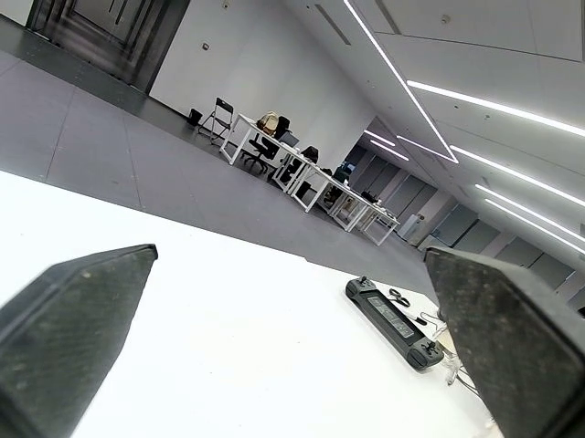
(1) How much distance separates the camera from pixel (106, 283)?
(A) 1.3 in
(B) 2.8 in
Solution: B
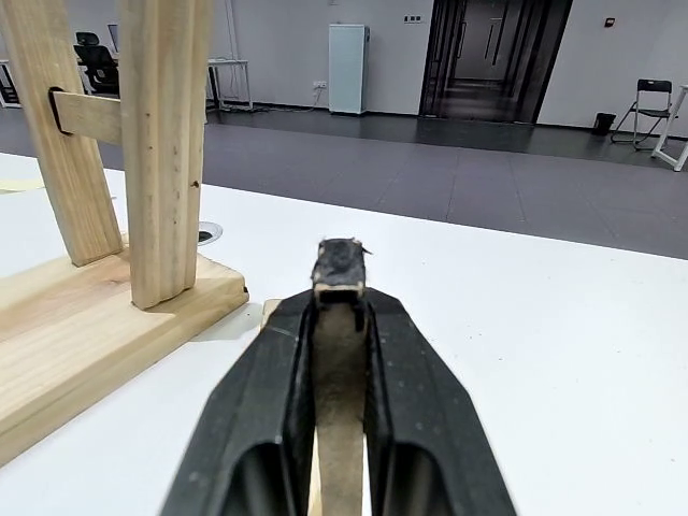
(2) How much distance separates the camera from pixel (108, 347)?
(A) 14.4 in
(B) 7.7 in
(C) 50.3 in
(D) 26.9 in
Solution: B
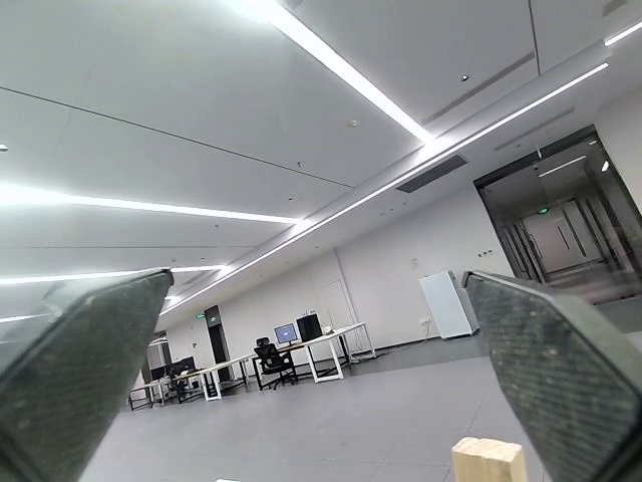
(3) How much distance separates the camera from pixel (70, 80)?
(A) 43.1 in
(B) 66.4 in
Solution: B
